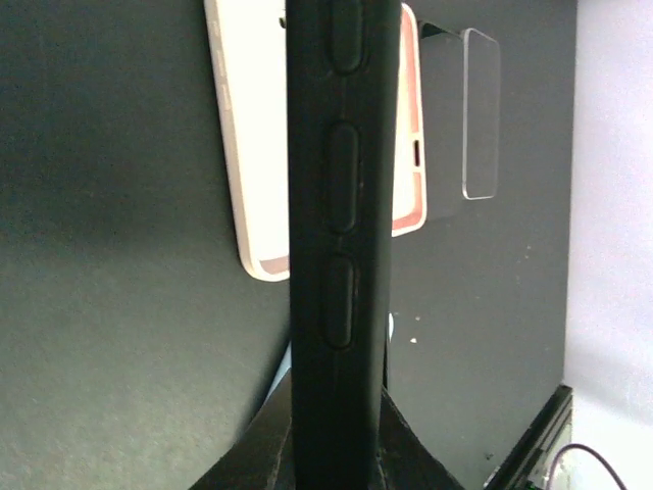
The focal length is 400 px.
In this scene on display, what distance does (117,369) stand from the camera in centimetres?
15.6

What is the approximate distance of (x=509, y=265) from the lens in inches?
18.52

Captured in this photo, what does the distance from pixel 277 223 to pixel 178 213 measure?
0.173ft

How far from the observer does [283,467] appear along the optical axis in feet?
0.183

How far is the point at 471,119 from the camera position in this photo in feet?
1.165

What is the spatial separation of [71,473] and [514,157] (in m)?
0.477

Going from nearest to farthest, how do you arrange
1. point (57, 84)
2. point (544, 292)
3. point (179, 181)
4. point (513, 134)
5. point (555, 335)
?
point (57, 84), point (179, 181), point (513, 134), point (544, 292), point (555, 335)

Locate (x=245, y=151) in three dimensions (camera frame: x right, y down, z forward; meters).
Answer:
(-0.038, -0.044, 0.183)

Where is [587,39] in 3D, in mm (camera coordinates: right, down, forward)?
(423, -340, 646)

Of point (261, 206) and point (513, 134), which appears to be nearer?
point (261, 206)

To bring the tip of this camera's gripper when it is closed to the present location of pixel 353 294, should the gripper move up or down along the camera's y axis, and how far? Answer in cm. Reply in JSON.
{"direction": "up", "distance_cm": 2.7}

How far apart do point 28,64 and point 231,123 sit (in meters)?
0.073

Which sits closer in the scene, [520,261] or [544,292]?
[520,261]

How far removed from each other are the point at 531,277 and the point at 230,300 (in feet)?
1.530

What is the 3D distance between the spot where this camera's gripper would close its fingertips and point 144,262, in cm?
9.8

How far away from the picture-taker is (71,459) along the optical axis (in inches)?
5.77

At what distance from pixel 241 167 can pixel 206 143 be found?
0.018 meters

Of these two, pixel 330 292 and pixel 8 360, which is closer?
pixel 330 292

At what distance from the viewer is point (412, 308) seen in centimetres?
31.5

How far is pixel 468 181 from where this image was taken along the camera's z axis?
0.360m

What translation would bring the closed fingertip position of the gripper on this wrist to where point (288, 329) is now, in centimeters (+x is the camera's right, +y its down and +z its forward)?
(-2.3, 1.2, 12.5)

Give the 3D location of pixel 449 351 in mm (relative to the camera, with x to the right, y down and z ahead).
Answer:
(112, 95, 368)

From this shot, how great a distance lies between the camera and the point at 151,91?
0.497 feet

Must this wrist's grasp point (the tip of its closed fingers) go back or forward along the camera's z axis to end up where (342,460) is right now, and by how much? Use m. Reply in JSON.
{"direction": "back", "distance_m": 0.037}

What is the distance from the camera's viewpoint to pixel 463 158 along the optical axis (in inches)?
13.76

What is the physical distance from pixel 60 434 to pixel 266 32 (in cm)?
18.9

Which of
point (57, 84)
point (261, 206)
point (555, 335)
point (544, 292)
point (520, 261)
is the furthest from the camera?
point (555, 335)
